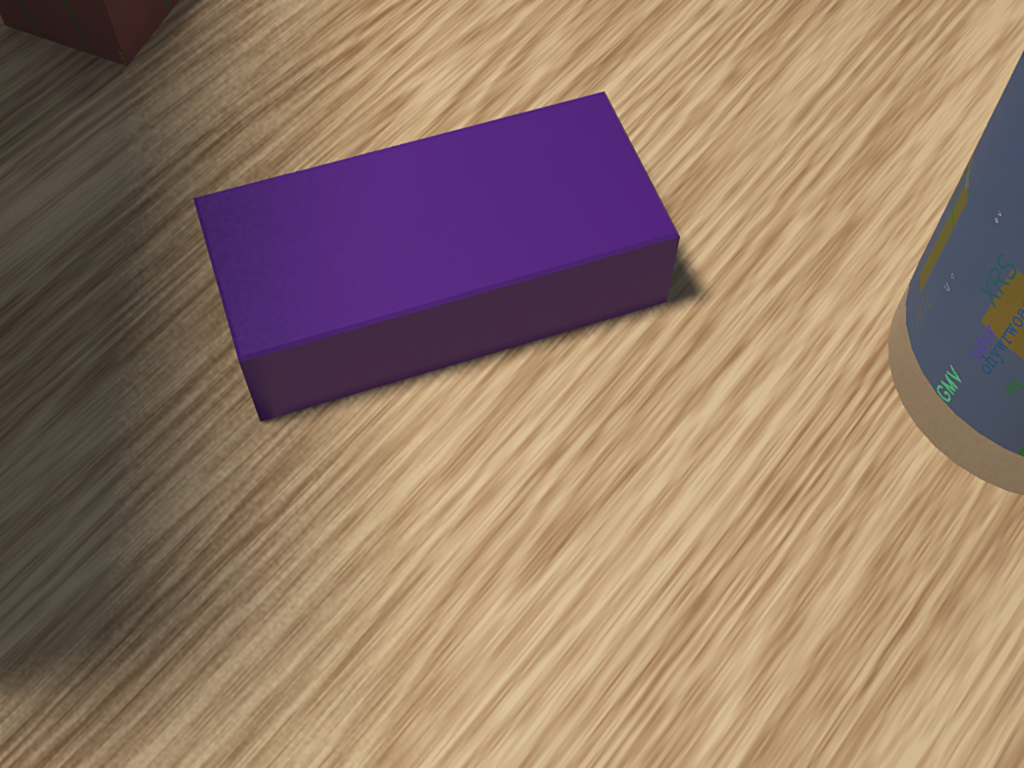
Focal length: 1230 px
- how far is it the spot at pixel 315,575 to the block at pixel 435,252
In millimeters, please. No need to be exact. Number only.
= 74
- What's the as-the-crow-flies distance from the spot at pixel 891,293 to the spot at pixel 478,276? In millimeters, please. No need to be exact. Number only.
= 103
- Hey, which is nearer the camera, the spot at pixel 992,227 or the spot at pixel 478,276?
= spot at pixel 992,227
